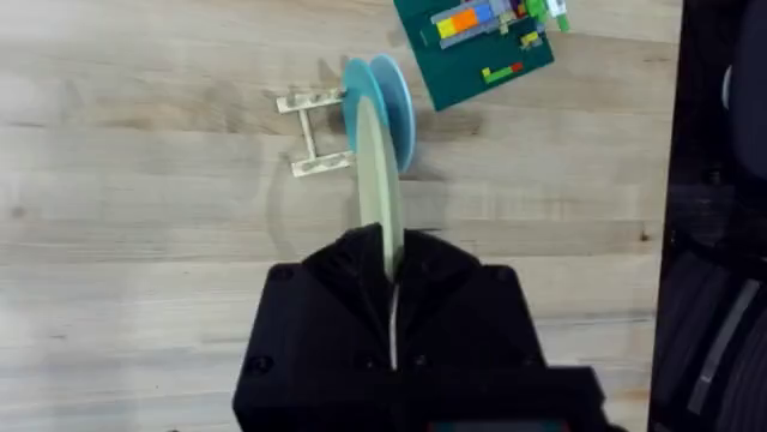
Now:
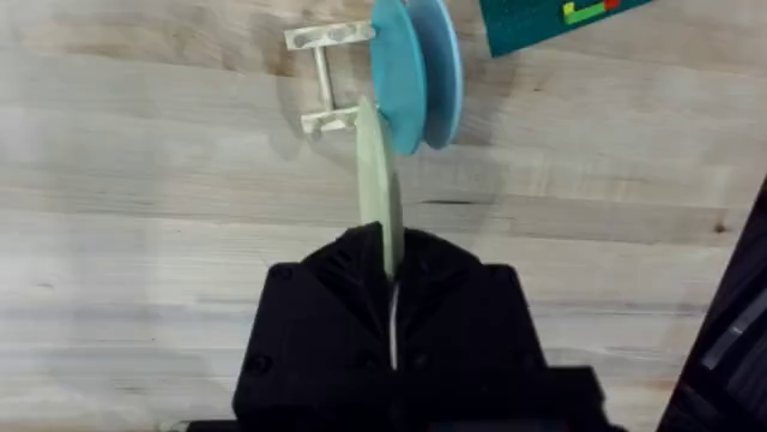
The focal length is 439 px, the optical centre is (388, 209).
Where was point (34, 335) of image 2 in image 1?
[40, 391]
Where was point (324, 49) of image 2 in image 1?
[307, 112]
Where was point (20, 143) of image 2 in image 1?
[54, 203]
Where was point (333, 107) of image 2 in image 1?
[316, 155]
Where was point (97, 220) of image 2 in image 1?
[113, 268]
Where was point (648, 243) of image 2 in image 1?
[590, 254]
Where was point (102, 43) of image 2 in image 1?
[131, 118]
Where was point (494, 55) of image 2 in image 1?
[437, 109]
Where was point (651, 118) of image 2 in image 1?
[566, 150]
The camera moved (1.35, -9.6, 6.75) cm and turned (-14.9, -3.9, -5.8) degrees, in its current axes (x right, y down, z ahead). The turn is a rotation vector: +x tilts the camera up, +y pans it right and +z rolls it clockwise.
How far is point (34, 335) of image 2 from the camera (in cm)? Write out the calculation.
Match in image 1: (40, 391)
Lens distortion: small
Without the rotation = (40, 391) rotated by (14.9, 3.9, 5.8) degrees = (95, 232)
Disparity in y = 232 - 335 = -103 px
Pixels from centre = 232 - 209 = 23 px
Depth = (focal length * move down - pixels from centre * move ahead) / disparity = (439 * (-9.6) - 23 * 6.75) / (-103) = (-4214.4 - 155.25) / (-103) = -4369.65 / (-103) = 42.4 cm
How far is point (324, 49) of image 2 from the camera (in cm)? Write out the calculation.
Match in image 1: (307, 112)
Lens distortion: small
Without the rotation = (307, 112) rotated by (14.9, 3.9, 5.8) degrees = (348, -24)
Disparity in y = -24 - 49 = -73 px
Pixels from centre = -24 - 209 = -233 px
Depth = (focal length * move down - pixels from centre * move ahead) / disparity = (439 * (-9.6) - (-233) * 6.75) / (-73) = (-4214.4 - (-1572.75)) / (-73) = -2641.65 / (-73) = 36.2 cm
